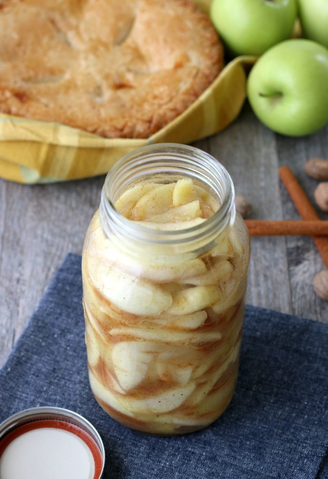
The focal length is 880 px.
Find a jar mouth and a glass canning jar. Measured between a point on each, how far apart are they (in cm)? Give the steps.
Jar mouth: at (160, 170), depth ≈ 51.9 cm
Glass canning jar: at (166, 289), depth ≈ 47.1 cm
Gap across the image ≈ 6.8 cm
Depth gap = 51.9 - 47.1 = 4.8 cm
Straight-line distance = √(gap across the image² + depth gap²) = √(6.8² + 4.8²) = 8.3 cm
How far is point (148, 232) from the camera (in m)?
0.455
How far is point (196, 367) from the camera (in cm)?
50.9
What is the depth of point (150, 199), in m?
0.497
